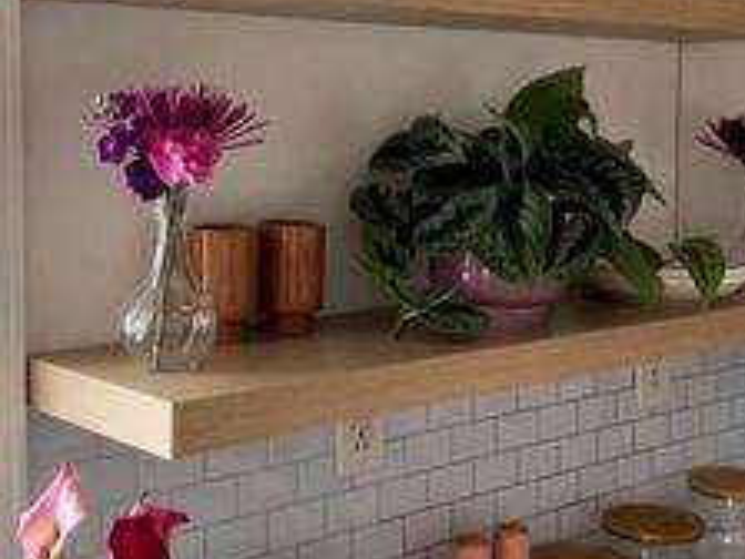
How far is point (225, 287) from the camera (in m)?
1.393
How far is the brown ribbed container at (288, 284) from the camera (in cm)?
146.3
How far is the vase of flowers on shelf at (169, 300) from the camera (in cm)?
126.5
